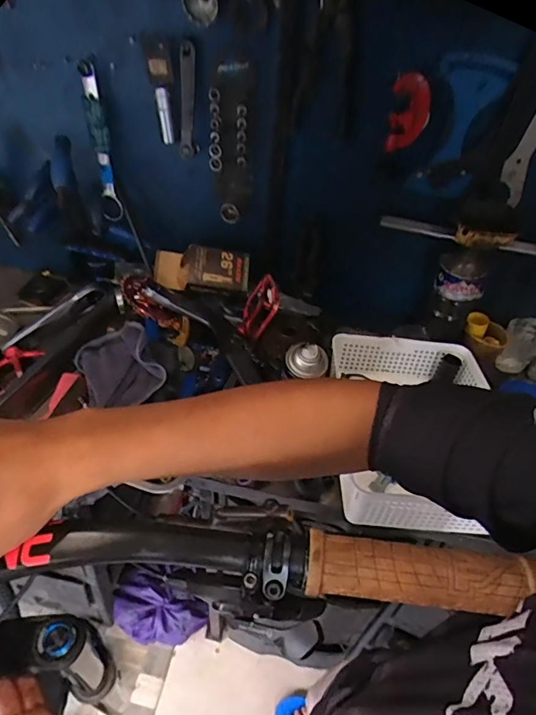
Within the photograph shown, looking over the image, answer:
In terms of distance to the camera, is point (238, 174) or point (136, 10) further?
point (238, 174)

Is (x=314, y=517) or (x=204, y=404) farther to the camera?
(x=314, y=517)

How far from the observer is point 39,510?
0.850 ft

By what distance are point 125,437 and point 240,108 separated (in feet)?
1.946

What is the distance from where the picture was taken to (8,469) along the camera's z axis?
10.06 inches

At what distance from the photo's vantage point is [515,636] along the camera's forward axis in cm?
22.6

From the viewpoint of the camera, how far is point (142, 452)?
0.291 metres

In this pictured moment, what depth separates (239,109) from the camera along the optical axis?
2.295 ft

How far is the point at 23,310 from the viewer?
0.911 meters

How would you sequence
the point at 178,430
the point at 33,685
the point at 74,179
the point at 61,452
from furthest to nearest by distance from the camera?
1. the point at 74,179
2. the point at 33,685
3. the point at 178,430
4. the point at 61,452

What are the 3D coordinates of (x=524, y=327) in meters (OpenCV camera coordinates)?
(0.486, -0.056, 0.870)

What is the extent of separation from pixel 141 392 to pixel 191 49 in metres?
0.498

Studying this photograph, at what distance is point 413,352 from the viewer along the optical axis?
32.03 inches

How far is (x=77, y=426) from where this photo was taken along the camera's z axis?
11.28 inches

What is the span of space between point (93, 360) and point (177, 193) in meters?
0.350

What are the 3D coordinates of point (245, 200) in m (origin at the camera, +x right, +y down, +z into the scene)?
(-0.041, -0.280, 0.822)

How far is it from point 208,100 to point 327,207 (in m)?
0.254

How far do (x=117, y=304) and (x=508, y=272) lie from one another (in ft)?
2.164

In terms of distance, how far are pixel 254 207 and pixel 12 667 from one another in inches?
27.99

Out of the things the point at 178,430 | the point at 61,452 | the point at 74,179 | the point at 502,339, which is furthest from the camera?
the point at 502,339

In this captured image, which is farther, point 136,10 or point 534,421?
point 136,10

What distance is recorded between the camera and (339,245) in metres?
0.838

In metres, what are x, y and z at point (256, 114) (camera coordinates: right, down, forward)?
(-0.018, -0.371, 0.702)
